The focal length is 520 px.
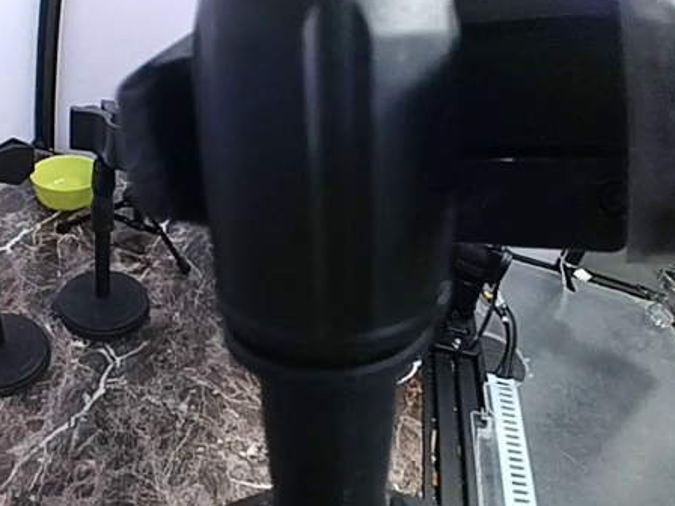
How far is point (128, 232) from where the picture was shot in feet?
2.246

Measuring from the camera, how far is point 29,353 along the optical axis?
45.0 cm

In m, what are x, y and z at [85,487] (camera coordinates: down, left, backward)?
(0.199, 0.212, -0.371)

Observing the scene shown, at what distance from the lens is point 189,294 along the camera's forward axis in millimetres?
613

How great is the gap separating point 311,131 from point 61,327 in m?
0.563

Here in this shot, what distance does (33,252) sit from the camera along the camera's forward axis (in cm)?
59.5

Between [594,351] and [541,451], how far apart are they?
25.9 centimetres

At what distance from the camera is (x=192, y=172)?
52 mm

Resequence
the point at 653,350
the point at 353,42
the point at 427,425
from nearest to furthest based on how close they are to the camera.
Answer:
the point at 353,42 < the point at 427,425 < the point at 653,350

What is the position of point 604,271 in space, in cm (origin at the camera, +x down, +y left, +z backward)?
(3.9, -54.5, -96.0)

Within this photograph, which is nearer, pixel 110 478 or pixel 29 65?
pixel 110 478

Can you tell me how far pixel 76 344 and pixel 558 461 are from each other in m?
0.548

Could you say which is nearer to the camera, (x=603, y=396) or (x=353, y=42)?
(x=353, y=42)

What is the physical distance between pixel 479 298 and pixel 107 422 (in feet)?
1.762

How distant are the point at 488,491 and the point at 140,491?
0.332 meters

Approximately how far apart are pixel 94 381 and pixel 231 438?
0.149 m

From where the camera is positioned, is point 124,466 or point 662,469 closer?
point 124,466

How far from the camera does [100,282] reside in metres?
0.530

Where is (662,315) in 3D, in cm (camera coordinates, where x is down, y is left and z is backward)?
(11.8, -60.8, -83.6)

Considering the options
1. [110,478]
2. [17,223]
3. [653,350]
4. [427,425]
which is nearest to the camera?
[110,478]

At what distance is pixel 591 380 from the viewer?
66.0 cm

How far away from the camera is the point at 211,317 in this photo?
59.3cm

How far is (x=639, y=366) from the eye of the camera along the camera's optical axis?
714mm
